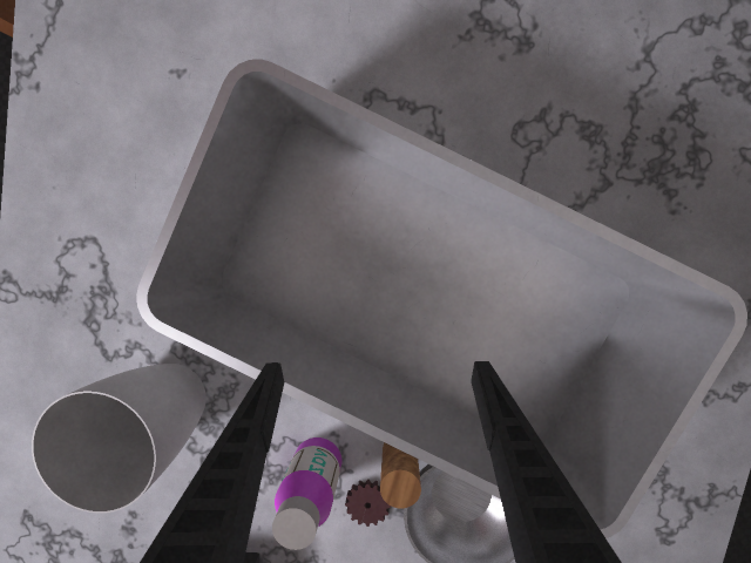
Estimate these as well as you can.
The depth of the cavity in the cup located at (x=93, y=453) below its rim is 9.2 centimetres.
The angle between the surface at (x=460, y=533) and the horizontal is 34 deg.
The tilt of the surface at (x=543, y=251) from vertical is 90 deg.
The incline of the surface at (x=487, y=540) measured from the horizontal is 45 deg.
